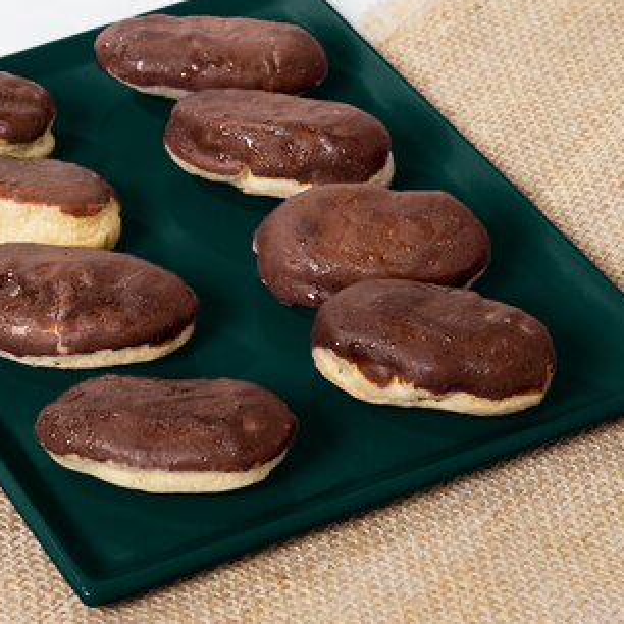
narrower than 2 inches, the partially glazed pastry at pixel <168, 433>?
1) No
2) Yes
2)
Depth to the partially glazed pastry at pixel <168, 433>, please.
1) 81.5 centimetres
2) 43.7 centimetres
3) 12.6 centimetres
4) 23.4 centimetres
1)
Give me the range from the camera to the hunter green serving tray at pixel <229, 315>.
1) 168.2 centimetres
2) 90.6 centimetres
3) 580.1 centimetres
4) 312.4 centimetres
2)
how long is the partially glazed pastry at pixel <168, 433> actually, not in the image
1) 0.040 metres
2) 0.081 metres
2)
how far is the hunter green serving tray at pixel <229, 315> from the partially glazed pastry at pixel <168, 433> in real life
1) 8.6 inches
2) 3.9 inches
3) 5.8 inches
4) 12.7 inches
2)
